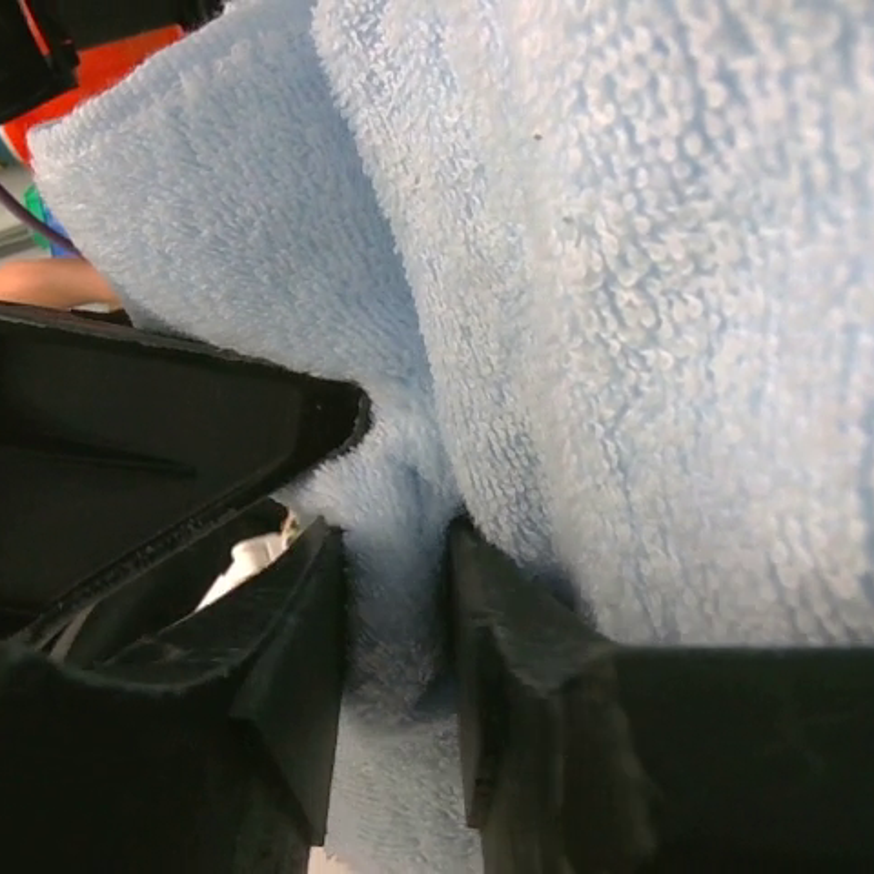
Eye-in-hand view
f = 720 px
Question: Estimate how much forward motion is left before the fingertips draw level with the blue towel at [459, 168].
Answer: 1.0 cm

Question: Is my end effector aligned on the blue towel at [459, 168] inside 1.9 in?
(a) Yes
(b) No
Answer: b

